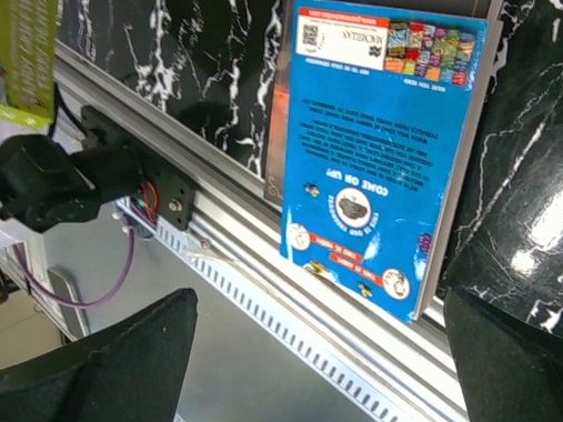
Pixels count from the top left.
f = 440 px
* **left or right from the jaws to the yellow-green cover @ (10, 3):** Left.
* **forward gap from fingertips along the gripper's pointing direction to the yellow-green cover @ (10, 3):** 28.3 centimeters.
